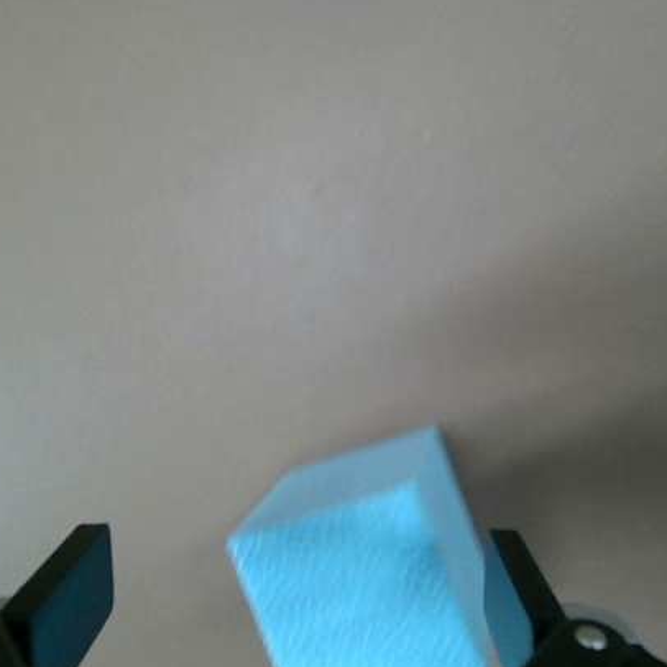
The estimated depth of the sky-blue block from the camera is 6.6 inches.
The sideways and vertical offset from the gripper's axis to the sky-blue block is 0.6 inches to the right and 0.3 inches down.
